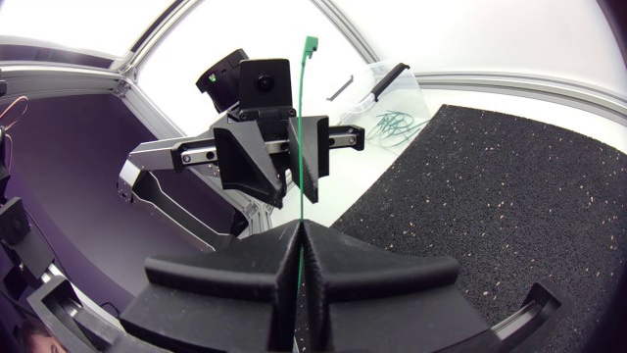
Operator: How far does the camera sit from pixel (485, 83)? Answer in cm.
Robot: Roughly 37.4cm from the viewpoint.
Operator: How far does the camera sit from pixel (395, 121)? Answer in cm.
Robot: Roughly 60.4cm from the viewpoint.
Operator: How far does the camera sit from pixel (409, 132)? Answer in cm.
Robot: Roughly 52.5cm from the viewpoint.
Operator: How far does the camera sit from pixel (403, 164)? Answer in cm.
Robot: Roughly 45.7cm from the viewpoint.
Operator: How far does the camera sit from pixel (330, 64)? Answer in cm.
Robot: Roughly 76.9cm from the viewpoint.
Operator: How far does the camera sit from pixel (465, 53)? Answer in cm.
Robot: Roughly 40.4cm from the viewpoint.
